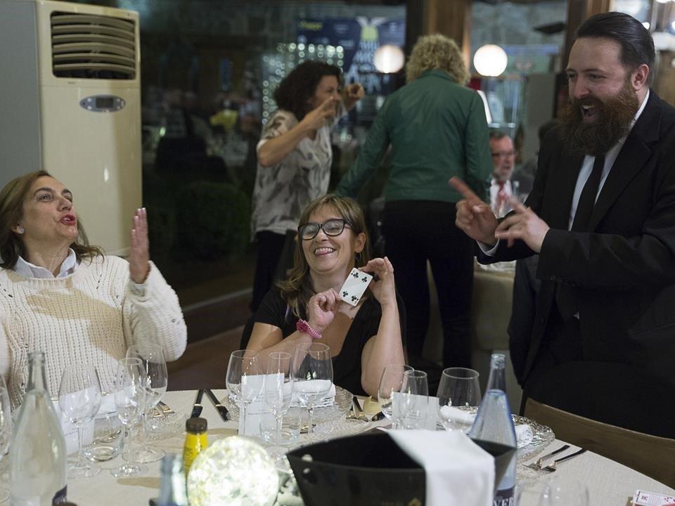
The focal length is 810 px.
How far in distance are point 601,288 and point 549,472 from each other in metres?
0.87

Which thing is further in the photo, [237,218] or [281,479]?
[237,218]

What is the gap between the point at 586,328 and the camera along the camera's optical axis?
2530mm

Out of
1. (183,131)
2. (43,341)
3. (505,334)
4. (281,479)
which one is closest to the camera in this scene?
(281,479)

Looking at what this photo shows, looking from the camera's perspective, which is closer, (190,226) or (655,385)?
(655,385)

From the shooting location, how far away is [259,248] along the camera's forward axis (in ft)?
15.0

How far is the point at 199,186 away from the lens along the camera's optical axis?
5.68 m

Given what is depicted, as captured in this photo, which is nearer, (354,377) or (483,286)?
(354,377)

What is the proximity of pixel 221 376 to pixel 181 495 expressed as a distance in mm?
3468

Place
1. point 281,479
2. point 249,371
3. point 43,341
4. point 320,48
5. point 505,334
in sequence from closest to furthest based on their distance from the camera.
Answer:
point 281,479
point 249,371
point 43,341
point 505,334
point 320,48

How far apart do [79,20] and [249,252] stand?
3059 mm

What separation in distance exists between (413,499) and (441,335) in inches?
132

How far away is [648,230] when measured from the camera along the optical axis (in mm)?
2332

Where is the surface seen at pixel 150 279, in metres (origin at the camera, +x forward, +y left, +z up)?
(2.31, 0.53, -0.07)

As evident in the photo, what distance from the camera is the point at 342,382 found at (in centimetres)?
253

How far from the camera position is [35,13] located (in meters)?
3.49

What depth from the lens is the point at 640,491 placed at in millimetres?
1690

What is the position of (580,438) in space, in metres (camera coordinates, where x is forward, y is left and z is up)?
(2.11, -0.63, -0.48)

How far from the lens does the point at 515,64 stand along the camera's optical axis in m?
7.78

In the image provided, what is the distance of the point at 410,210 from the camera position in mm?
4298

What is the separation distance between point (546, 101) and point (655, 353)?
17.0 feet

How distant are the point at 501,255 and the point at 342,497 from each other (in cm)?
165

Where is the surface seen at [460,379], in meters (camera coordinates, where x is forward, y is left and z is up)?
(1.82, -0.28, -0.29)
